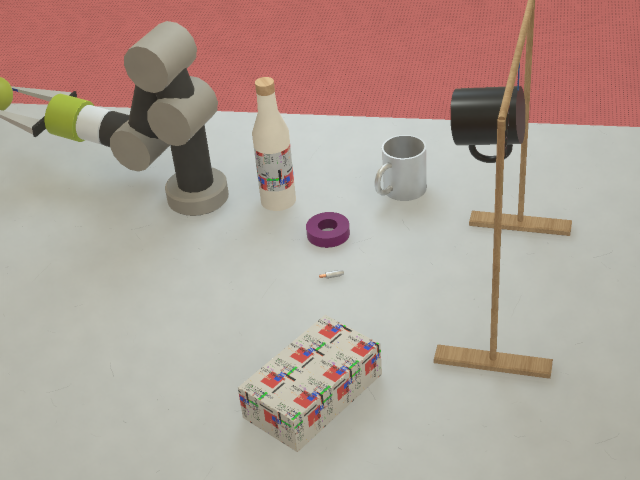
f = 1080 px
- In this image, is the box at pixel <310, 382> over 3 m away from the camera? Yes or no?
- no
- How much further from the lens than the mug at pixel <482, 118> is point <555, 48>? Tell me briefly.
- Relative to the camera, point <555, 48> is deeper than the mug at pixel <482, 118> by 2.21 m.
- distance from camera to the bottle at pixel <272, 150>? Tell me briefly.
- The bottle at pixel <272, 150> lies at roughly 1.74 m from the camera.
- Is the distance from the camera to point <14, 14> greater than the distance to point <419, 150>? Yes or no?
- yes
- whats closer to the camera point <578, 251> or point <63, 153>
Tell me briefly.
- Checking point <578, 251> against point <63, 153>, the one with less depth is point <578, 251>.
